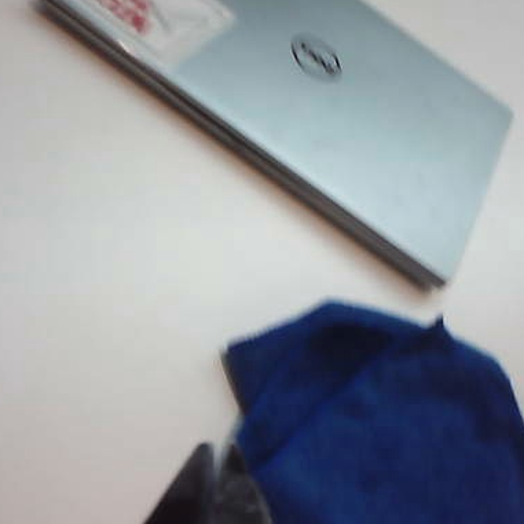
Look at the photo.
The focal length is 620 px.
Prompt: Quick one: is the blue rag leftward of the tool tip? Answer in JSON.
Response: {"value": false}

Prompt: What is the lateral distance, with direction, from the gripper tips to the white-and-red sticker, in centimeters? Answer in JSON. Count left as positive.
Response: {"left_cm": 8.4}

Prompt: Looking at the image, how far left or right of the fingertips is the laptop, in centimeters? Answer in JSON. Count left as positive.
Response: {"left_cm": -1.7}

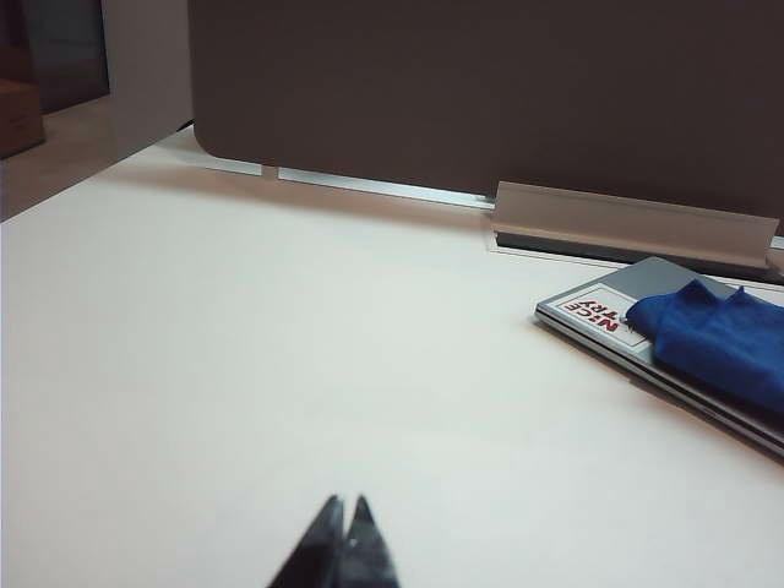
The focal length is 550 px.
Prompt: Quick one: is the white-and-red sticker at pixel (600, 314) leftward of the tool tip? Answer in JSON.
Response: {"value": false}

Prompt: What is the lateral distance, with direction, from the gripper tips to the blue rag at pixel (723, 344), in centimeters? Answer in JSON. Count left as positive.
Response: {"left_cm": -24.3}

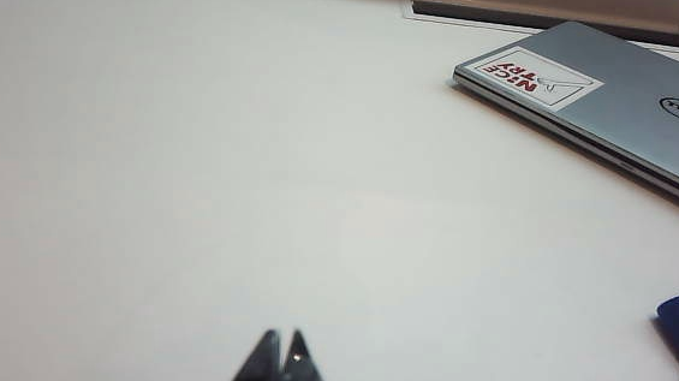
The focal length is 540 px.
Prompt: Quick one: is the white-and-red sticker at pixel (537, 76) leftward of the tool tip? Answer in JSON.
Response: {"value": false}

